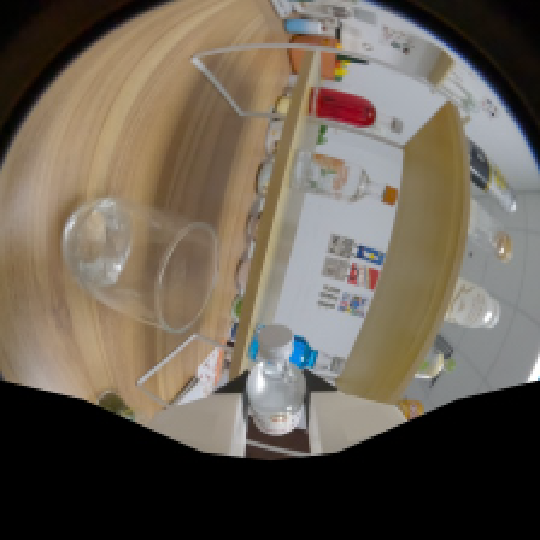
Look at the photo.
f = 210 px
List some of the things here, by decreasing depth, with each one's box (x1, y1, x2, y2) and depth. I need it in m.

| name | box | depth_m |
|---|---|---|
| blue bottle | [248, 325, 345, 376] | 0.193 |
| wooden shelf | [231, 53, 470, 403] | 0.185 |
| clear glass bottle | [292, 149, 398, 205] | 0.155 |
| red bottle | [311, 87, 376, 128] | 0.144 |
| clear glass cup | [63, 198, 219, 333] | 0.079 |

